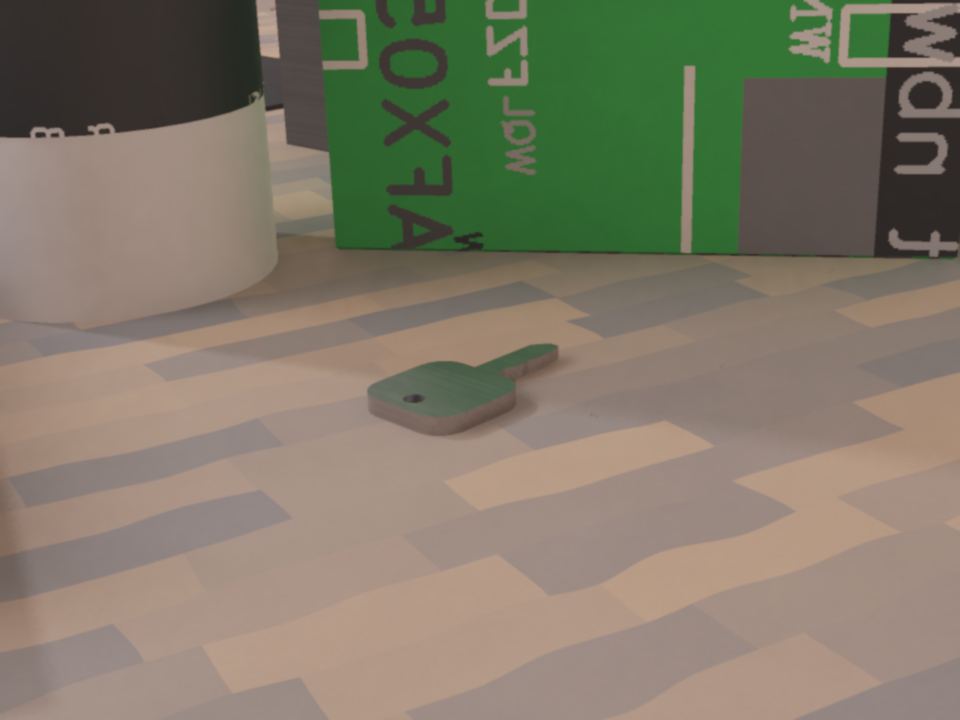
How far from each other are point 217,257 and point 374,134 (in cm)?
5.1

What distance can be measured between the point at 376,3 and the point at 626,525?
0.533 ft

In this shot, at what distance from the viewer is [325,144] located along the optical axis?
1.485 ft

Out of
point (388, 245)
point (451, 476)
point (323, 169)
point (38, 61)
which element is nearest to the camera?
point (451, 476)

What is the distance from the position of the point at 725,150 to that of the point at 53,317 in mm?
153

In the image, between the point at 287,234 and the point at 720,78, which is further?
the point at 287,234

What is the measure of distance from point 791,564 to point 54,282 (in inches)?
6.87

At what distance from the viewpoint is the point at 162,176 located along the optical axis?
0.994 feet

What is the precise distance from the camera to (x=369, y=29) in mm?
331

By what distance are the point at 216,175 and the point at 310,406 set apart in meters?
0.075

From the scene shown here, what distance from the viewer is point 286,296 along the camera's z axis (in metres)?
0.320

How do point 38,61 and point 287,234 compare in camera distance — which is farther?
point 287,234

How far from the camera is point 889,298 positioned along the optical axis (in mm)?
306

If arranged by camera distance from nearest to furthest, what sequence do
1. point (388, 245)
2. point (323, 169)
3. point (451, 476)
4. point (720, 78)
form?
point (451, 476) < point (720, 78) < point (388, 245) < point (323, 169)

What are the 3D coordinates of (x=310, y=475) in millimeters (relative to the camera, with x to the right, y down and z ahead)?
(-27, 19, 234)

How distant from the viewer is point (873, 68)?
0.317 m

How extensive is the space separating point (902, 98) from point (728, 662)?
179 millimetres

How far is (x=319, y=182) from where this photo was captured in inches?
16.41

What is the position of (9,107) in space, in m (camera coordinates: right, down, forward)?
(-0.095, -0.051, 0.292)

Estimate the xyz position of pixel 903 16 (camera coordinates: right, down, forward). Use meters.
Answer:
(0.091, -0.074, 0.312)

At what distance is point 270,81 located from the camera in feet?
1.850

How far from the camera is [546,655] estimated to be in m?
0.183
